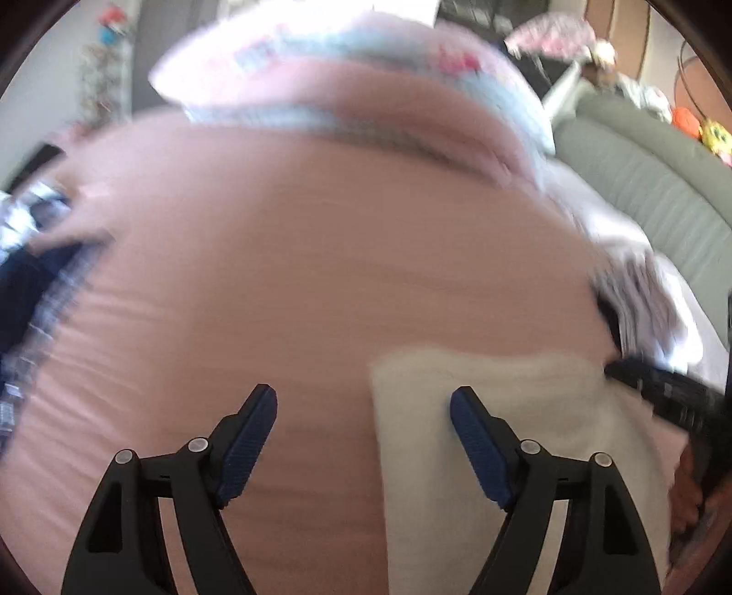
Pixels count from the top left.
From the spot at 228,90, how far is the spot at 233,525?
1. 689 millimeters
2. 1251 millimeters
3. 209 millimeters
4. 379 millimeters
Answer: 1. 689 millimeters
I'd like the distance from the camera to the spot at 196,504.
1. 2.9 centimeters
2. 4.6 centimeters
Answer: 2. 4.6 centimeters
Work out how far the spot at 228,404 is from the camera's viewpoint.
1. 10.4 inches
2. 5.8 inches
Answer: 2. 5.8 inches
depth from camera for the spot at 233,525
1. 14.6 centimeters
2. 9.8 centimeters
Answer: 2. 9.8 centimeters
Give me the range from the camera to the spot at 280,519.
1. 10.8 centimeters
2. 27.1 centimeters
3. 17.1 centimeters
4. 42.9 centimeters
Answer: 1. 10.8 centimeters
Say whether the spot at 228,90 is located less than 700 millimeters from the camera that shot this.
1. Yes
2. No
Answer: 1. Yes
